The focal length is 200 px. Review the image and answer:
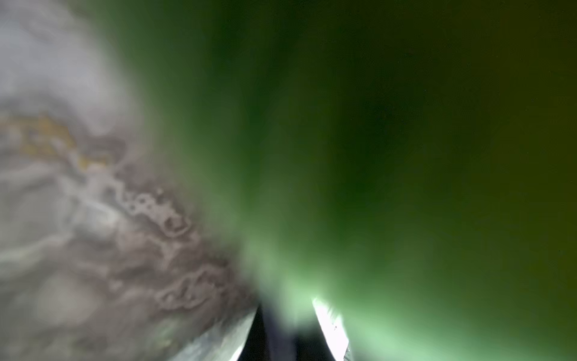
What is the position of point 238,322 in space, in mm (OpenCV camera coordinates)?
(-19, 55, 81)

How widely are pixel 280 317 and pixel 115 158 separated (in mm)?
66

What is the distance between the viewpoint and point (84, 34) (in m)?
0.028

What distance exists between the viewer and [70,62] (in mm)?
28

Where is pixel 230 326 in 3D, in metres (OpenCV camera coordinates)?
(-0.021, 0.053, 0.077)

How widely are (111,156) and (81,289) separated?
0.073ft

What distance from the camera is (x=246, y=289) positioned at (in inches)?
3.13

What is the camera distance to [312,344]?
61mm

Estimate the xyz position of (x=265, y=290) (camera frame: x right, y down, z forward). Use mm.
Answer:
(-8, 43, 83)

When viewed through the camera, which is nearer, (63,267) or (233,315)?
(63,267)

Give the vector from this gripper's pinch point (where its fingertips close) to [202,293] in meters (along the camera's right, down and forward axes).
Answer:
(-0.025, -0.018, -0.035)

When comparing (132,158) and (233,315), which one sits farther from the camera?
(233,315)

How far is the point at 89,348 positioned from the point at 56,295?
14 mm

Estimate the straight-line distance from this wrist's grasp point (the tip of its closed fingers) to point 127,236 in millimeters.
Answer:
75

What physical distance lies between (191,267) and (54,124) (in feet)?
0.131

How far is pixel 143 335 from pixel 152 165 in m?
0.038

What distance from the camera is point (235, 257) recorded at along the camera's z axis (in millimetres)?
69

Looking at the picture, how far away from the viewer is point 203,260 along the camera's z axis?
5.7cm

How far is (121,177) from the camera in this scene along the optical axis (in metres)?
0.036

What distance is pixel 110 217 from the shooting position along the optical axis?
0.118ft

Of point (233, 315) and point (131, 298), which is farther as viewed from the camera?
point (233, 315)

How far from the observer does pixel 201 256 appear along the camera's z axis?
2.21 inches
